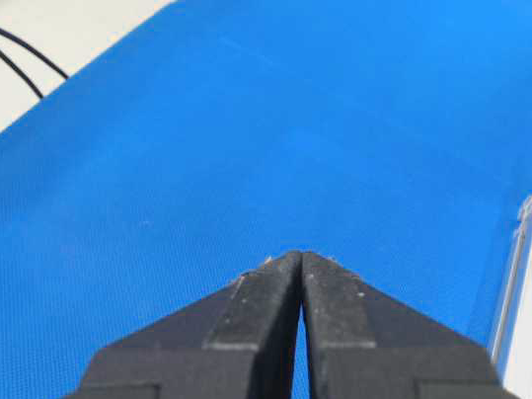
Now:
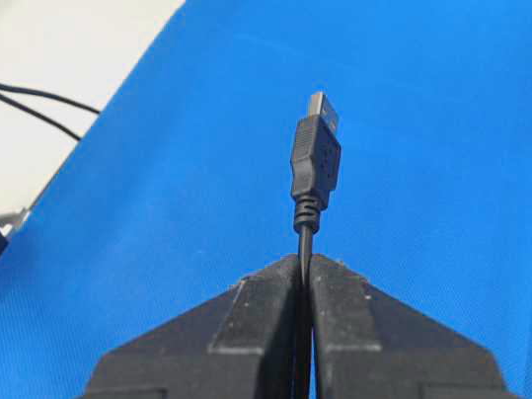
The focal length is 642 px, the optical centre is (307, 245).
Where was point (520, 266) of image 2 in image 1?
[458, 297]
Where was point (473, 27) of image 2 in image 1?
[447, 76]
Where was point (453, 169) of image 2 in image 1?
[408, 197]
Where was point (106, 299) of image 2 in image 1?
[36, 247]
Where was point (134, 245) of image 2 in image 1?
[78, 202]
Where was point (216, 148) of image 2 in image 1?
[182, 130]
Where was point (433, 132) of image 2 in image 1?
[395, 160]
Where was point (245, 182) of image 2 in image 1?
[204, 166]
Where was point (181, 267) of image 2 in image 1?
[122, 232]
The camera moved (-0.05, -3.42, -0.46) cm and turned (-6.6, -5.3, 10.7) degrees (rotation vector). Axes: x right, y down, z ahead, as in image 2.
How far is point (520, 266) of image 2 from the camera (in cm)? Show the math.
Match in image 1: (458, 297)
Lens distortion: small
Without the rotation = (458, 297) rotated by (6.6, 5.3, -10.7) degrees = (522, 188)
Shift in y = 188 - 266 = -78 px
Pixels from centre = 188 - 245 = -57 px
Depth = (focal length × move down - pixels from centre × move ahead) / shift = (642 × (-3.42) - (-57) × (-0.46)) / (-78) = (-2195.64 - 26.22) / (-78) = -2221.86 / (-78) = 28.5 cm
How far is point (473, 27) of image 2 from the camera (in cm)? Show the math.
Match in image 1: (447, 76)
Lens distortion: small
Without the rotation = (447, 76) rotated by (6.6, 5.3, -10.7) degrees = (474, -41)
Shift in y = -41 - 27 = -68 px
Pixels from centre = -41 - 245 = -286 px
Depth = (focal length × move down - pixels from centre × move ahead) / shift = (642 × (-3.42) - (-286) × (-0.46)) / (-68) = (-2195.64 - 131.56) / (-68) = -2327.2 / (-68) = 34.2 cm
